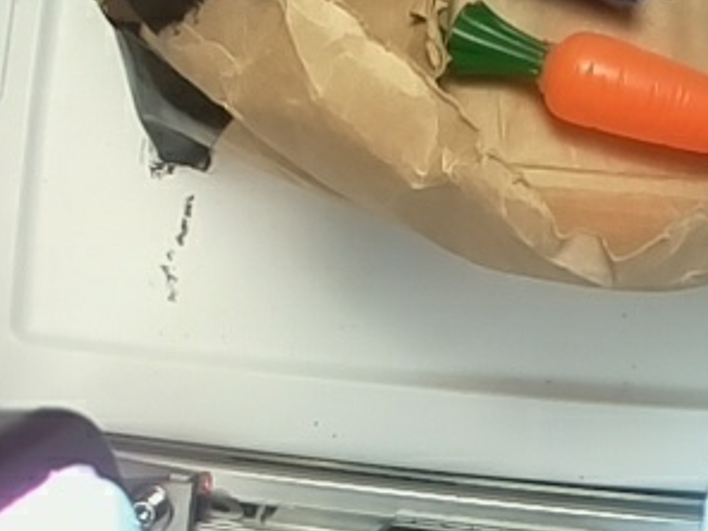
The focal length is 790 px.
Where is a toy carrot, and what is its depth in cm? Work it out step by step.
Location: (603, 84)
Edges: (637, 138), (659, 55)
Apparent size = sqrt((659 - 637)**2 + (138 - 55)**2) = 86 px
Real size ~ 2.6 cm
Distance = focal length * real size / apparent size = 790 * 2.6 / 86 = 23.9 cm
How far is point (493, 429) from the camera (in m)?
0.25
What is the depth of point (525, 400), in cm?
24.7
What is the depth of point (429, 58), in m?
0.24
